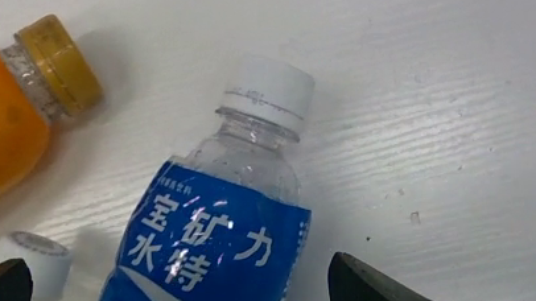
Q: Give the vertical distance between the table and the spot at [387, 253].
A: 0.0in
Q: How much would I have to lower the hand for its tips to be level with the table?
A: 3.1in
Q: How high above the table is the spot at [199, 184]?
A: 2.3in
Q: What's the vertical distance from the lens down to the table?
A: 8.8in
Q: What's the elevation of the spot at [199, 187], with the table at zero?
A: 2.4in
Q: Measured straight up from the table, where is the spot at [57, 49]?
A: 1.5in
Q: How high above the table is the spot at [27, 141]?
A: 1.3in
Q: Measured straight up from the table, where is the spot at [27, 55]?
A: 1.6in
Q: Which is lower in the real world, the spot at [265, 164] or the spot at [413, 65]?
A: the spot at [413, 65]
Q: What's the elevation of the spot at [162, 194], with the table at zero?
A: 2.2in
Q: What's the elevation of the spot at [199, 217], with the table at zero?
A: 2.4in
